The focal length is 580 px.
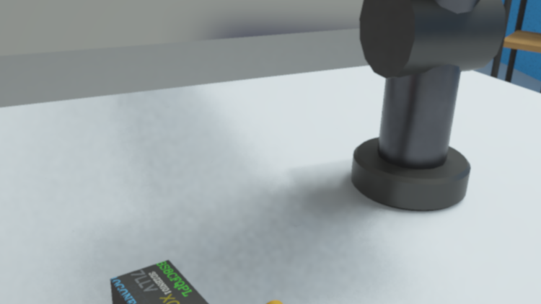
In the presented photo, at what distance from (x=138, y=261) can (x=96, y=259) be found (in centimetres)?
3.4

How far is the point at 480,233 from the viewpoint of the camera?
0.53 metres

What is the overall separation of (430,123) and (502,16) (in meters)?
0.12

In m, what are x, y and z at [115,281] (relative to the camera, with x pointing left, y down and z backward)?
(0.101, 0.084, -0.383)

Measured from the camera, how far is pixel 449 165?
1.909 ft

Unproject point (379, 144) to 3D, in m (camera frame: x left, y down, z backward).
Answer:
(-0.112, -0.008, -0.600)

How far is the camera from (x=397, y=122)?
1.843ft

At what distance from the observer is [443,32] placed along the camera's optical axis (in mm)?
502

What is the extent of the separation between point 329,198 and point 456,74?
171mm

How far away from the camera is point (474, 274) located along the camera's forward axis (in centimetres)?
47.0

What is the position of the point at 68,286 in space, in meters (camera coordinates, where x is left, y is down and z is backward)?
(0.151, 0.101, -0.441)

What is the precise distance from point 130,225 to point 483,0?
1.231 ft

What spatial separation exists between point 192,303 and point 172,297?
1.5 centimetres

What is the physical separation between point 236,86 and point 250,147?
0.806 ft

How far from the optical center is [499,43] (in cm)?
53.3

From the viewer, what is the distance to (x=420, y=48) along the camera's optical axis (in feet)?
1.64

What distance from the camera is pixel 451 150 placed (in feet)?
2.02

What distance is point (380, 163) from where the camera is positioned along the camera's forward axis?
0.58 metres
